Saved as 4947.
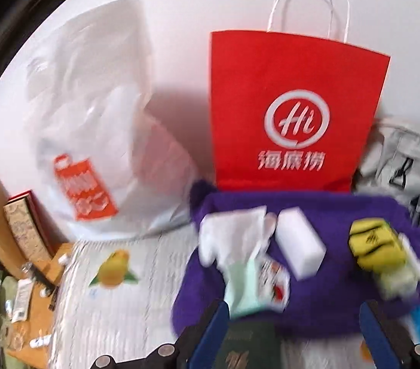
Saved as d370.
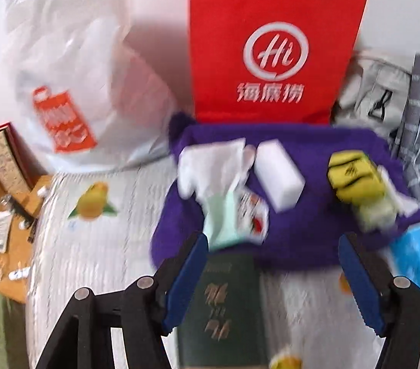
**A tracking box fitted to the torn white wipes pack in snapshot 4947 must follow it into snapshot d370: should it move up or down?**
up

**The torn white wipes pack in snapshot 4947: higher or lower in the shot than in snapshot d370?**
lower

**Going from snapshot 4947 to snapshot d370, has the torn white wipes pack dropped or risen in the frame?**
risen

